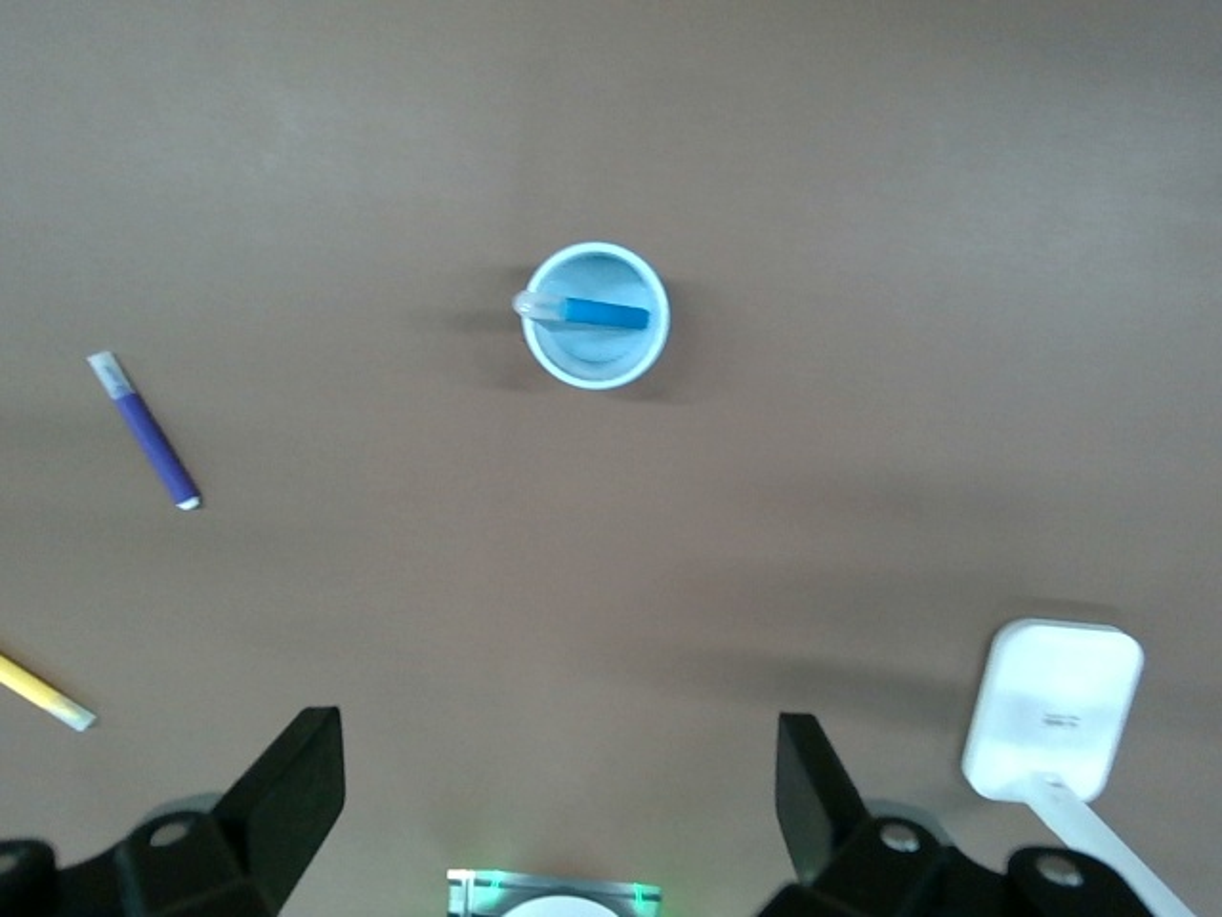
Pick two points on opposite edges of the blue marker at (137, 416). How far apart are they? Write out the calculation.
Actual size ≈ 13.5 cm
Endpoints: (98, 353), (194, 507)
Size in pixels = √((194 - 98)² + (507 - 353)²) = 181 px
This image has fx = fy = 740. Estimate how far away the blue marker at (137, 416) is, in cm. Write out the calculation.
Depth = focal length × actual size / size in pixels = 740 × 13.5 / 181 = 55.2 cm
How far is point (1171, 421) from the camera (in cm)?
57.9
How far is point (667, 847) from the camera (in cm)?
67.2
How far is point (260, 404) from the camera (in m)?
0.572
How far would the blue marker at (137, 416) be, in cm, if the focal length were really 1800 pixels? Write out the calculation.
Depth = focal length × actual size / size in pixels = 1800 × 13.5 / 181 = 134.3 cm
